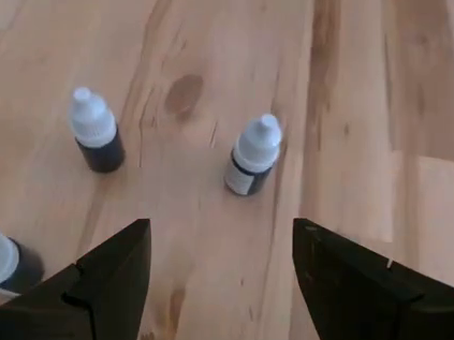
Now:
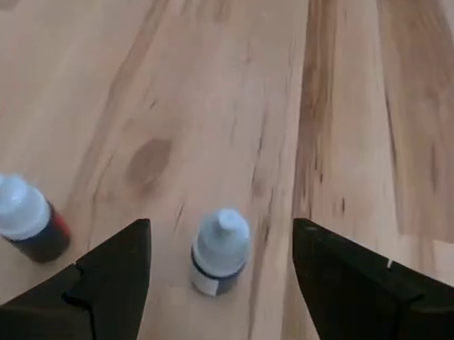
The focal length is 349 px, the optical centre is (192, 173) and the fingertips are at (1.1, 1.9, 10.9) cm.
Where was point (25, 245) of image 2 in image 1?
[92, 156]
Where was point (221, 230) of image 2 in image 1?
[262, 128]
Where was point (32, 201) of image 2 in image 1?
[107, 115]
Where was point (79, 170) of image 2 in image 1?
[124, 100]
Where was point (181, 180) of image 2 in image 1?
[213, 108]
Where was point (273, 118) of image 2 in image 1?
[287, 58]
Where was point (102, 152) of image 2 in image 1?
[144, 85]
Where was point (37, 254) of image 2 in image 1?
[101, 164]
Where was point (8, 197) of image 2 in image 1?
[91, 109]
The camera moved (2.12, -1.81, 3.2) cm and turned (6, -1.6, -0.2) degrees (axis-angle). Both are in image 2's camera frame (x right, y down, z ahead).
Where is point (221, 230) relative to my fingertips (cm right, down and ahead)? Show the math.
In image 1: (262, 128)
Lens distortion: small
Without the rotation = (262, 128) rotated by (-6, 1.6, 0.2) degrees = (272, 165)
Disparity in y = 165 - 230 = -65 px
Pixels from centre = 165 - 173 = -8 px
Depth = (focal length × move down - pixels from centre × move ahead) / disparity = (349 × (-1.81) - (-8) × 3.2) / (-65) = (-631.69 - (-25.6)) / (-65) = -606.09 / (-65) = 9.3 cm
Right of the camera = (x - centre x) × depth / focal length = (221 - 192) × 9.3 / 349 = 0.8 cm
Down from the camera = (y - centre y) × depth / focal length = (230 - 173) × 9.3 / 349 = 1.5 cm
Offset = (right, down, depth) - fingertips = (0.8, 1.5, 9.3) - (1.1, 1.9, 10.9) = (-0.3, -0.4, -1.6) cm
Is that point where the fingertips would close? yes
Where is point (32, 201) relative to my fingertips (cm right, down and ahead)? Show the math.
In image 1: (107, 115)
Lens distortion: small
Without the rotation = (107, 115) rotated by (-6, 1.6, 0.2) degrees = (118, 152)
Disparity in x = 118 - 32 = 86 px
Pixels from centre = 118 - 192 = -74 px
Depth = (focal length × move right - pixels from centre × move ahead) / disparity = (349 × 2.12 - (-74) × 3.2) / 86 = (739.88 - (-236.8)) / 86 = 976.68 / 86 = 11.4 cm
Right of the camera = (x - centre x) × depth / focal length = (32 - 192) × 11.4 / 349 = -5.2 cm
Down from the camera = (y - centre y) × depth / focal length = (201 - 173) × 11.4 / 349 = 0.9 cm
Offset = (right, down, depth) - fingertips = (-5.2, 0.9, 11.4) - (1.1, 1.9, 10.9) = (-6.3, -1.0, 0.5) cm
Is that point where the fingertips would close? no
